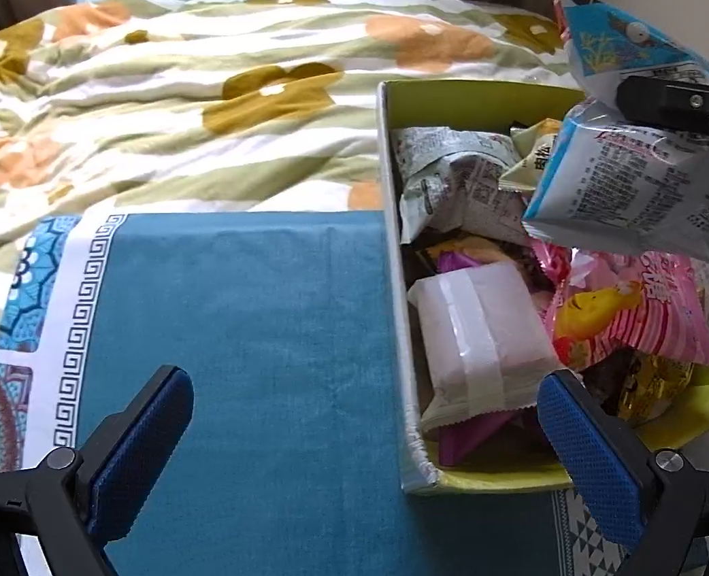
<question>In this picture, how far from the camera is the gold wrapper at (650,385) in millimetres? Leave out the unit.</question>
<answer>241</answer>
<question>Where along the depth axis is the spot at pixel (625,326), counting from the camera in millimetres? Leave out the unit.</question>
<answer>194</answer>
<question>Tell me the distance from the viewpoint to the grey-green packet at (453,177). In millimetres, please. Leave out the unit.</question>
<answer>288</answer>
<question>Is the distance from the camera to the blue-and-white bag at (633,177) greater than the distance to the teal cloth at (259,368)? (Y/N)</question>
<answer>N.</answer>
